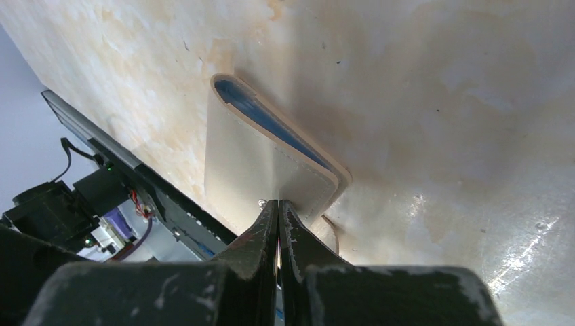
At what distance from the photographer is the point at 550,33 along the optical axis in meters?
0.061

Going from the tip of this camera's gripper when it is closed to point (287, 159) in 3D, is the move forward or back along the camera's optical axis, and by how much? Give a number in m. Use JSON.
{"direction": "back", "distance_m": 0.022}

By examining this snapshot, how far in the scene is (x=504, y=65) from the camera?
0.226 feet

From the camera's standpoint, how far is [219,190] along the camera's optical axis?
0.188 metres

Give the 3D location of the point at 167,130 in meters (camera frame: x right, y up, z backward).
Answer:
(-0.100, 0.028, -0.242)

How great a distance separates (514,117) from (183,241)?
0.435 m

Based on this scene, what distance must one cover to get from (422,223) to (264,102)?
8.3cm

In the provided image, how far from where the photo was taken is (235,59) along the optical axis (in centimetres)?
13.2

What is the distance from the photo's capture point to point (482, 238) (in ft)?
0.326

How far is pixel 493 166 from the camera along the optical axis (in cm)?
8.3

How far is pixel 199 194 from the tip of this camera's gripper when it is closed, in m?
0.153

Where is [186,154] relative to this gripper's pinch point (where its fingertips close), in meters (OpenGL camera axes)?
(-0.081, 0.029, -0.095)

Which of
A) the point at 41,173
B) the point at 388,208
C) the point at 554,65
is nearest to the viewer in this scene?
the point at 554,65

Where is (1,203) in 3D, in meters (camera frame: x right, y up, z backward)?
(-0.599, -0.080, -0.606)

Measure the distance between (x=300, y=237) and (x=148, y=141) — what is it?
250mm

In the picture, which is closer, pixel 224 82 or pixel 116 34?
pixel 224 82

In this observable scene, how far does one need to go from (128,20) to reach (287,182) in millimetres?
144

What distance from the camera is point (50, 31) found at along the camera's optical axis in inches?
11.97

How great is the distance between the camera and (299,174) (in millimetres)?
128

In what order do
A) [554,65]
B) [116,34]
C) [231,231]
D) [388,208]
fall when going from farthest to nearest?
1. [231,231]
2. [116,34]
3. [388,208]
4. [554,65]

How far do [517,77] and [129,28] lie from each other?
7.95 inches

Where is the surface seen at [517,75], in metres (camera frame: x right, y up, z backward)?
(0.054, 0.021, -0.068)

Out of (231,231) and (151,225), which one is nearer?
(231,231)

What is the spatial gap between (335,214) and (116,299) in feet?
0.415

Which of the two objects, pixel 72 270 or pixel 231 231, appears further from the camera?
pixel 231 231

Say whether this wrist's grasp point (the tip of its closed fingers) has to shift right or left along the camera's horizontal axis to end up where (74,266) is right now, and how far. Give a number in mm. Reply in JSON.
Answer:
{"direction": "left", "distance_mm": 21}

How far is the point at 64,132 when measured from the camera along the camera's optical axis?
0.642m
